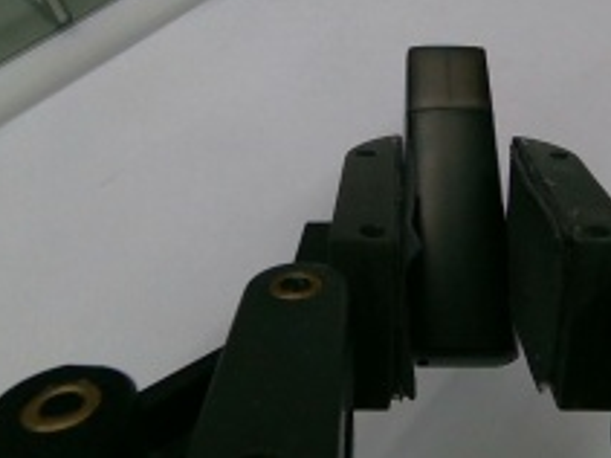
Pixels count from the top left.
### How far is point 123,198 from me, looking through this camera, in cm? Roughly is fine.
17 cm.

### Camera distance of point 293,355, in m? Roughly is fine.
0.06 m.

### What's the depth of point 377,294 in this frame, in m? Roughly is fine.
0.08 m.

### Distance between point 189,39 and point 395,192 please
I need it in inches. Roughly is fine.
5 in.

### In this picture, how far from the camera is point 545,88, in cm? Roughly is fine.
17 cm.

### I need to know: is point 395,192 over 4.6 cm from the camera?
Yes.

